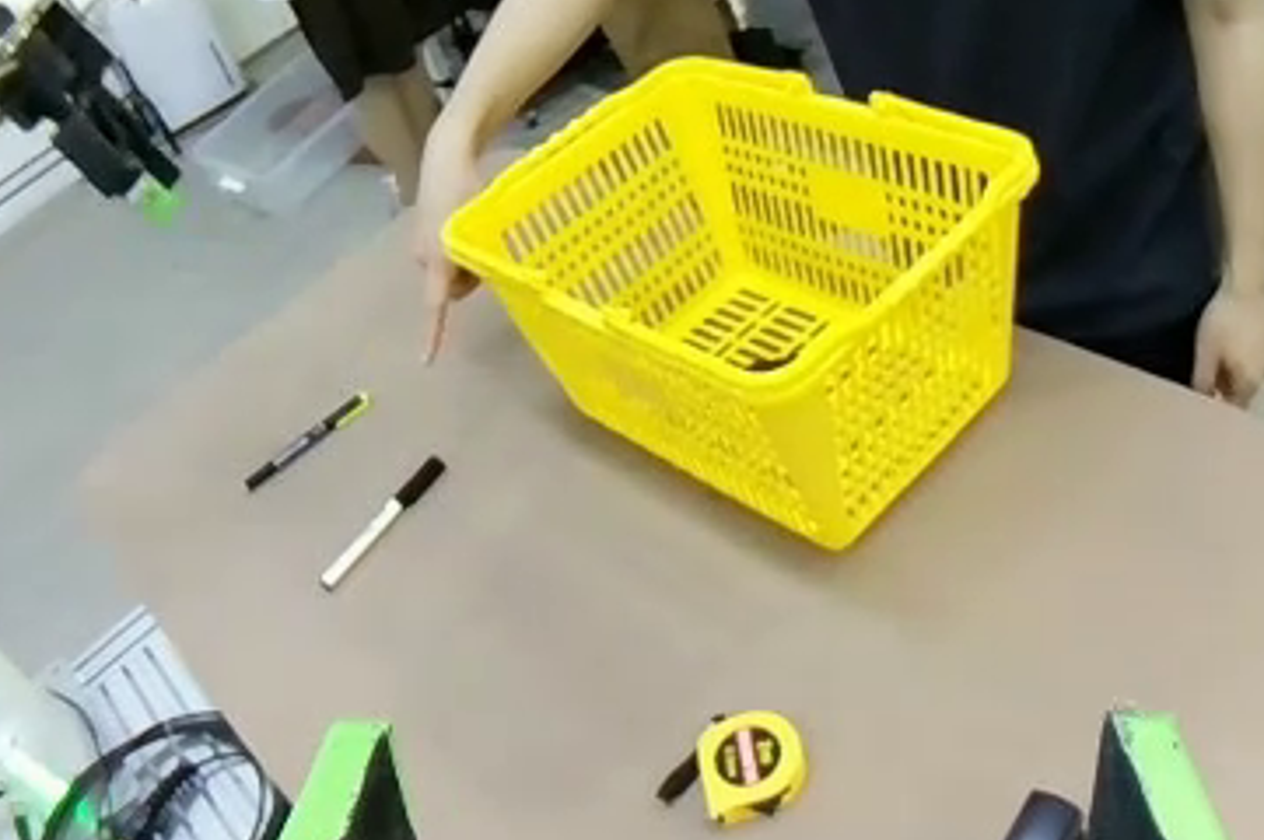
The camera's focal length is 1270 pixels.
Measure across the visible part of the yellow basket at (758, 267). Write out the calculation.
Actual size: about 36.7 cm
Edge pixels: (552, 142), (999, 384)
Size in the image = sqrt((999 - 552)^2 + (384 - 142)^2) = 508 px
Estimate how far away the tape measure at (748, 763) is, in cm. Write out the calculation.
Actual size: about 6.7 cm
Edge pixels: (706, 806), (790, 722)
Size in the image = sqrt((790 - 706)^2 + (806 - 722)^2) = 119 px
Depth = focal length * actual size / size in the image = 1270 * 6.7 / 119 = 71.5 cm
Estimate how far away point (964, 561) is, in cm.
77.2
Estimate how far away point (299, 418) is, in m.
1.084
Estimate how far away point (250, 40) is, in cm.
435.0
